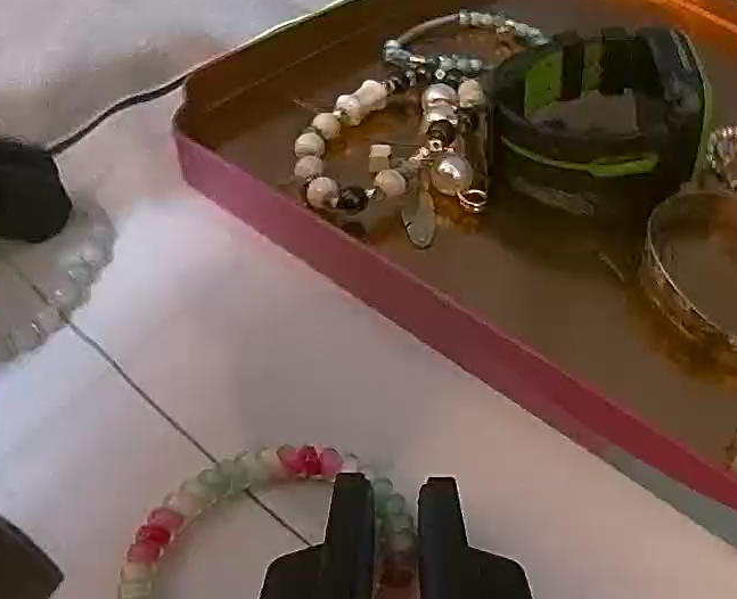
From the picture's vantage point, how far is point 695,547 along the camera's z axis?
0.12 meters

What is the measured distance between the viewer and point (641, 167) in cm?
18.0

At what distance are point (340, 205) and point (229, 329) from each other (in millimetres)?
45

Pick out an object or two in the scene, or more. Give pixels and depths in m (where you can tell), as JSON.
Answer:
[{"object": "gold bangle", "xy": [729, 281]}, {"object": "tray", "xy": [457, 317], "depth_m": 0.143}, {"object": "dark watch band", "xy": [603, 111]}, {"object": "pink-and-green bead bracelet", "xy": [199, 500]}]

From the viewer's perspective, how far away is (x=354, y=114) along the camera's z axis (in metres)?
0.21

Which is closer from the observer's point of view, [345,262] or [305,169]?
[345,262]

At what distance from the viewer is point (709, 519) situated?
123 mm

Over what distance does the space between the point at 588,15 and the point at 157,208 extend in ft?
0.70

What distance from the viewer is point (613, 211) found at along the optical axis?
184 mm

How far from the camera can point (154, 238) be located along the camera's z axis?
0.579ft

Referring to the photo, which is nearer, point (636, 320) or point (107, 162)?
point (636, 320)

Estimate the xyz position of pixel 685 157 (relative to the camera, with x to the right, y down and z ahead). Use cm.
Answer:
(8.9, -4.0, 18.0)

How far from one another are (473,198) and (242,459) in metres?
0.09

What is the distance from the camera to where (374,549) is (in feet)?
0.33

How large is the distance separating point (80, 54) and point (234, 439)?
0.19m

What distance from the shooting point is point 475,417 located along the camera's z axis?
0.470 feet

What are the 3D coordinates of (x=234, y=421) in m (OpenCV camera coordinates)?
(-0.028, 0.025, 0.141)

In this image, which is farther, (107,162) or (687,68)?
(107,162)
